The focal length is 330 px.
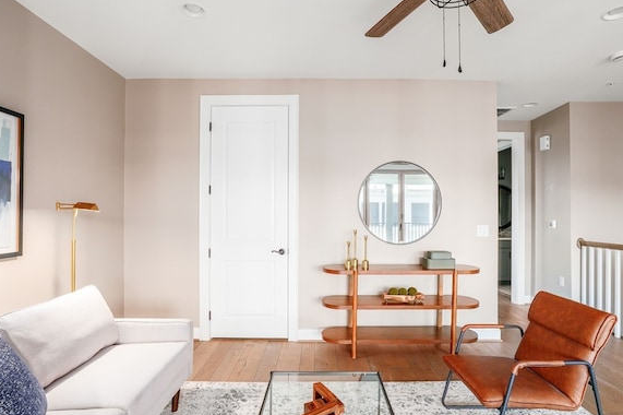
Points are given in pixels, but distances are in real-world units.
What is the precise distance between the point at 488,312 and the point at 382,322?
1.09 meters

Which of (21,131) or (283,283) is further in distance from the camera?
(283,283)

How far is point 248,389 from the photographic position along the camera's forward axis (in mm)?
2423

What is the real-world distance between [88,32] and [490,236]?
393 cm

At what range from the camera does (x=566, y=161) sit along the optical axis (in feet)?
13.2

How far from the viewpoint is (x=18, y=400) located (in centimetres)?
116

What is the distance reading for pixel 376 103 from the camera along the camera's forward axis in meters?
3.39

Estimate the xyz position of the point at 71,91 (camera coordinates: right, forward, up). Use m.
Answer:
(-1.88, 2.68, 0.91)

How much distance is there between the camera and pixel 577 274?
3936 mm

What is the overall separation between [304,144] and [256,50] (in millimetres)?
957

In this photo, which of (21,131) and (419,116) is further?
(419,116)

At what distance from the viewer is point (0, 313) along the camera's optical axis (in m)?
2.06

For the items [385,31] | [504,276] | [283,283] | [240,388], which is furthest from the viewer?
[504,276]

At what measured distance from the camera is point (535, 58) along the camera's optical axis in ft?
9.39

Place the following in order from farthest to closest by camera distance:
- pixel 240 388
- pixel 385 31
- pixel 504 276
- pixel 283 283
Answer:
1. pixel 504 276
2. pixel 283 283
3. pixel 240 388
4. pixel 385 31

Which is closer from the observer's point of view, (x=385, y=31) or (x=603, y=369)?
(x=385, y=31)

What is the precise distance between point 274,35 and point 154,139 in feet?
5.47

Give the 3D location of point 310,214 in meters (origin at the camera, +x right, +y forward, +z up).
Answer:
(-0.01, 3.36, -0.07)

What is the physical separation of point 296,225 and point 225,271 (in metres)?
0.85

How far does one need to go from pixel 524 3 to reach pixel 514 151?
3.06m

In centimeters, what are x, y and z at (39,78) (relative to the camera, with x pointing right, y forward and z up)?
(-188, 237, 90)

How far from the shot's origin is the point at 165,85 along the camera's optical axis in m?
3.42

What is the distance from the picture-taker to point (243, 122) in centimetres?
339
